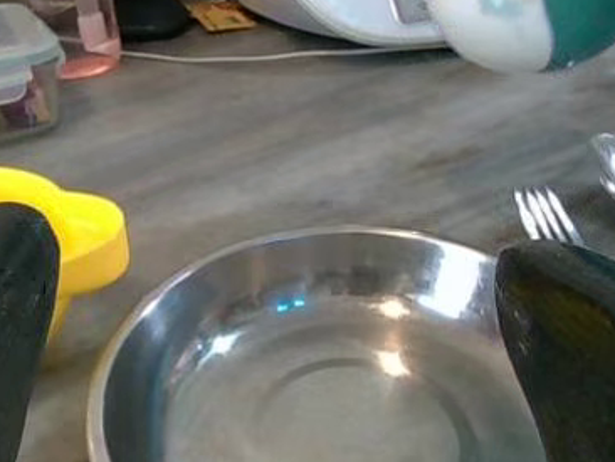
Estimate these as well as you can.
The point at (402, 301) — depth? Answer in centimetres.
26.2 cm.
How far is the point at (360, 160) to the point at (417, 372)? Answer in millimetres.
177 mm.
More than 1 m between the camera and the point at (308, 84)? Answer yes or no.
No.
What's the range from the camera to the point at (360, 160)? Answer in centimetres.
39.6 cm.
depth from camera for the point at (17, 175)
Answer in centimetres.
26.6 cm.
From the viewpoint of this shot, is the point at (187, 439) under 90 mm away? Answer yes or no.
No.
